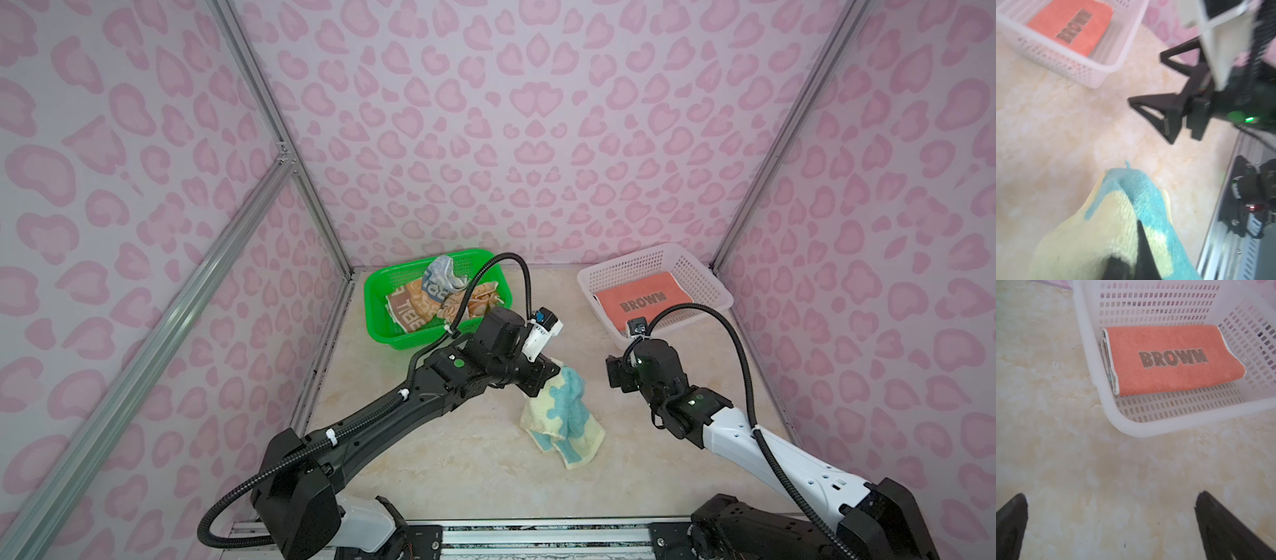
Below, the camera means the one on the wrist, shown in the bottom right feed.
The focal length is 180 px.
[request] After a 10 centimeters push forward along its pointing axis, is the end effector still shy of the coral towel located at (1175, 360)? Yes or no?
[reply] yes
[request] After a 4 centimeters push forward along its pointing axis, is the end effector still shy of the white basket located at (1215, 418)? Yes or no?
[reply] yes
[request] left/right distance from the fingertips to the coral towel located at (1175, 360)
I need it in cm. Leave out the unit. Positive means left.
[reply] -12.6
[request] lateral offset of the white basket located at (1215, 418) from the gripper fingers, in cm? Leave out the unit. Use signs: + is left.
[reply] -11.1
